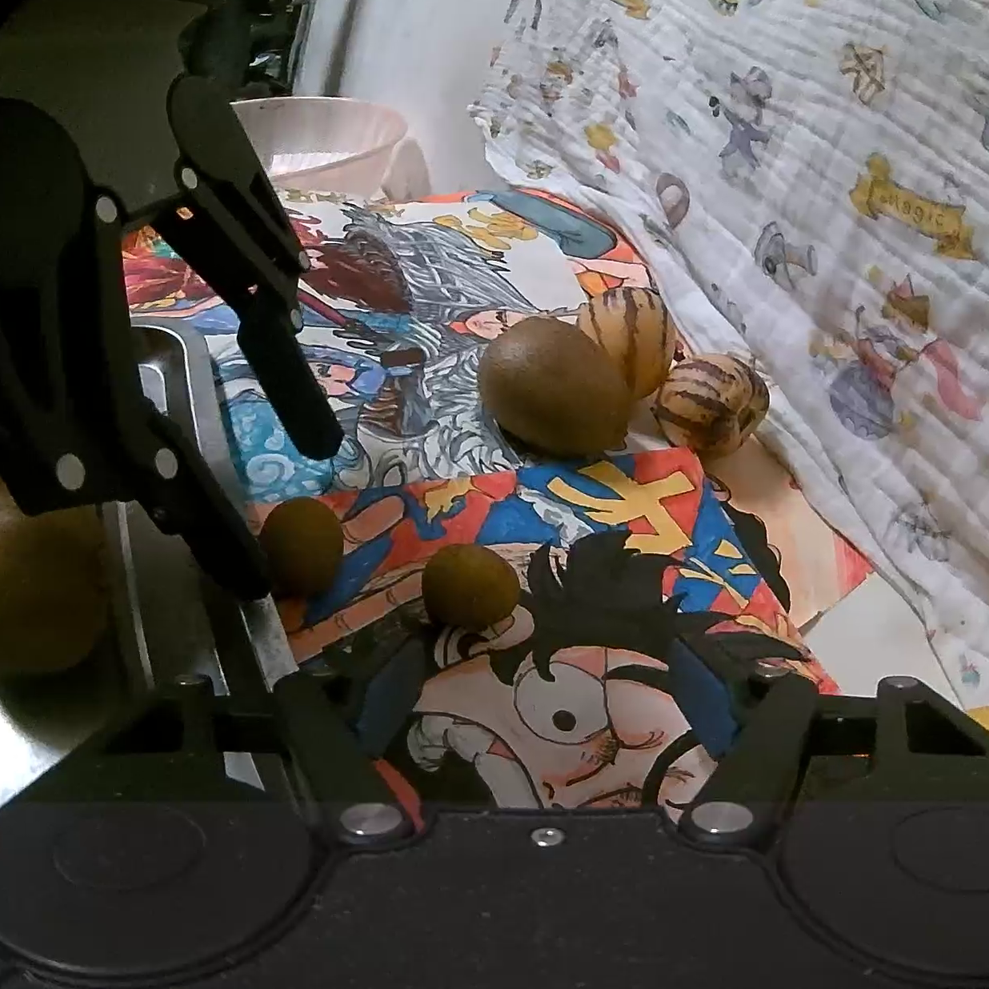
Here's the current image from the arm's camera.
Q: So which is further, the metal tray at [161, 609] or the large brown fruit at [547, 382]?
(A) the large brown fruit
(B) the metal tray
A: A
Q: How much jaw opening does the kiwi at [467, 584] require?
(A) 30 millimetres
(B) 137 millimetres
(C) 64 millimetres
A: A
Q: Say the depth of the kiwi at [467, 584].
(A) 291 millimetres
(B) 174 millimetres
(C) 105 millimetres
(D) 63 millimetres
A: B
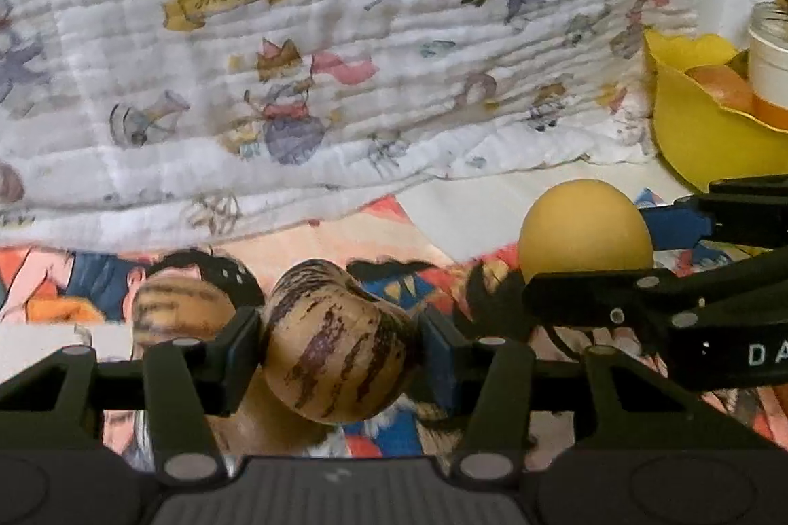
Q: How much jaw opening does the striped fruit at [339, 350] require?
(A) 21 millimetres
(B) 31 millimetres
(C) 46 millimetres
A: C
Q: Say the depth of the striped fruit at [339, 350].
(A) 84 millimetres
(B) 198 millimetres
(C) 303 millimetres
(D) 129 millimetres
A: D
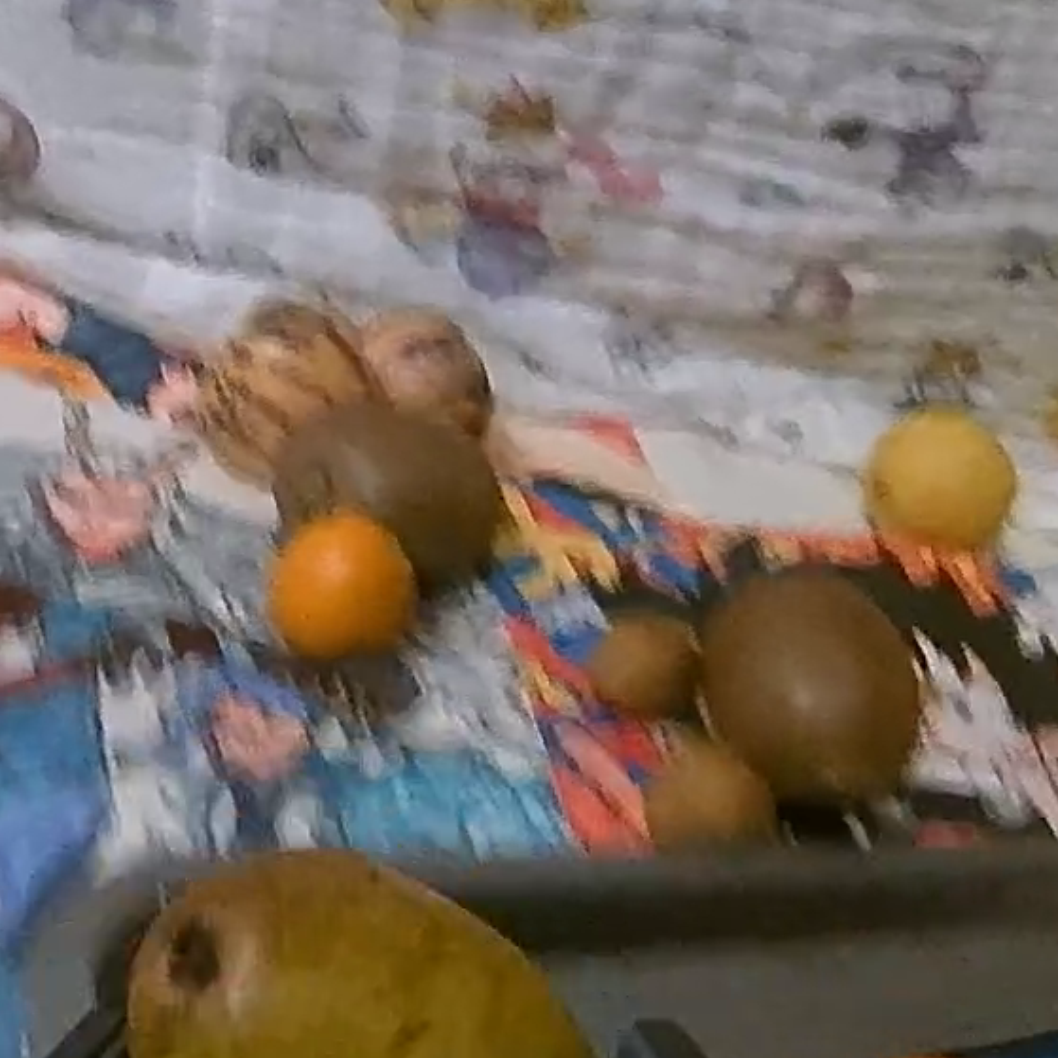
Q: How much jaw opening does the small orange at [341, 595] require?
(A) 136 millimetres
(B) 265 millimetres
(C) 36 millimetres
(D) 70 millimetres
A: C
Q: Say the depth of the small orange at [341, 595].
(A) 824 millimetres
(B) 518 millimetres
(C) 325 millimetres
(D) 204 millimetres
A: C
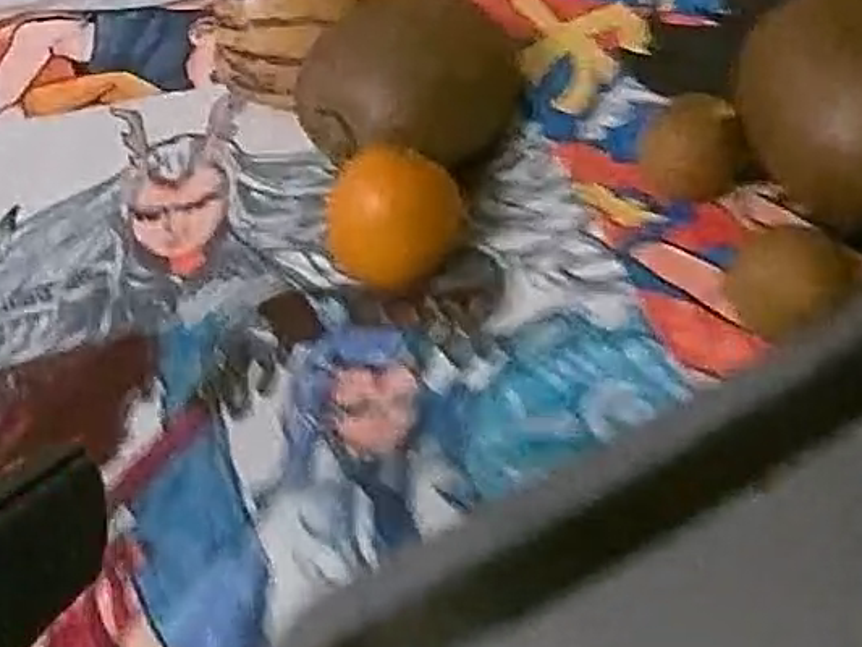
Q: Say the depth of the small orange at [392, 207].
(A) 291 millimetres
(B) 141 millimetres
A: A
